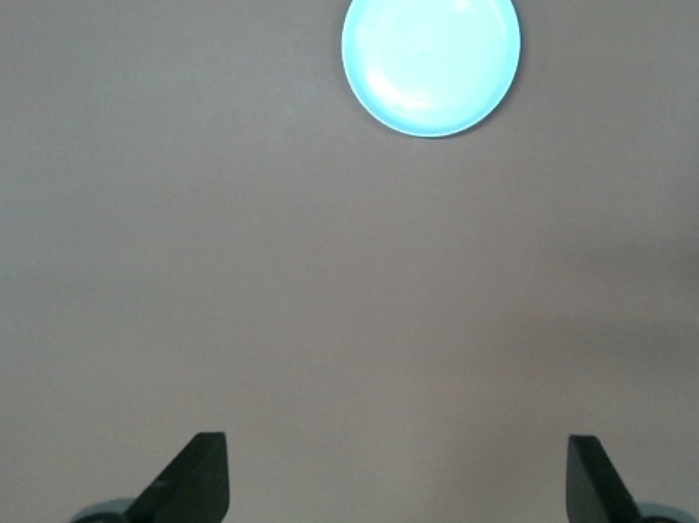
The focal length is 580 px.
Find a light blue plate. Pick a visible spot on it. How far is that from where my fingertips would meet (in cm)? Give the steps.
Where the fingertips would meet: pixel (396, 467), depth: about 16.4 cm
Light blue plate: pixel (430, 28), depth: about 60.2 cm
Forward = object depth - fingertip depth = 60.2 - 16.4 = 43.8 cm
Right of the fingertips: about 0.8 cm
Down from the fingertips: about -29.4 cm
Distance = sqrt(forward^2 + right^2 + down^2) = sqrt(43.8^2 + 0.8^2 + (-29.4)^2) = 52.8 cm
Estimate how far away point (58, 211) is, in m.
0.678
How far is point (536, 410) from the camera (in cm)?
66.8
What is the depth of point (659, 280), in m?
0.631
